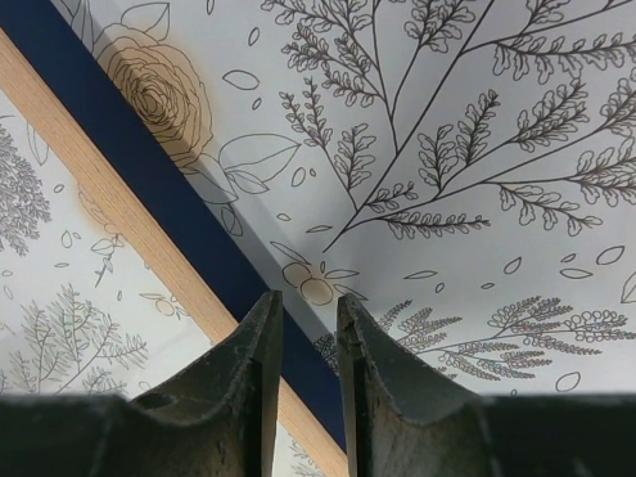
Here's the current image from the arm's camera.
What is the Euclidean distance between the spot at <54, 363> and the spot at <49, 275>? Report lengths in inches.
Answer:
2.4 inches.
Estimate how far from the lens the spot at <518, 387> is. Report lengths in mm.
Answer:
145 millimeters.
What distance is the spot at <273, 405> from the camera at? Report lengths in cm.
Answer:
11.7 centimeters.
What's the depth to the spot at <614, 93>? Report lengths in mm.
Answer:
99 millimeters.
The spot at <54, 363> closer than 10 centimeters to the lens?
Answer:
No.
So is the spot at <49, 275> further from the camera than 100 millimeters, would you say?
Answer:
Yes.
